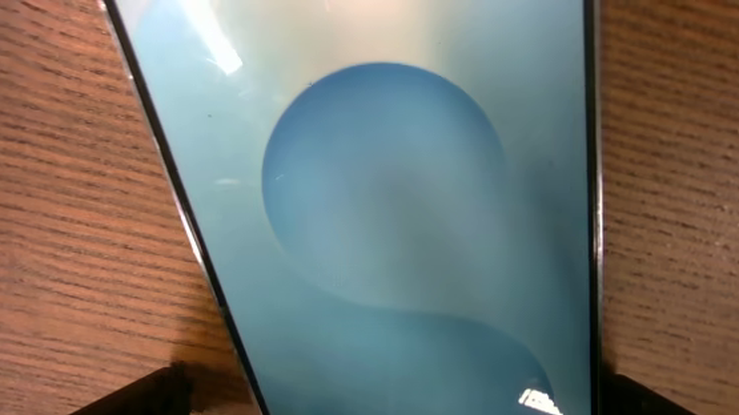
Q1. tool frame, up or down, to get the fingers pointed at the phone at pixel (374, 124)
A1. up

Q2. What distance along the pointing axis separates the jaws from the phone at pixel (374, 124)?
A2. 0.6 cm

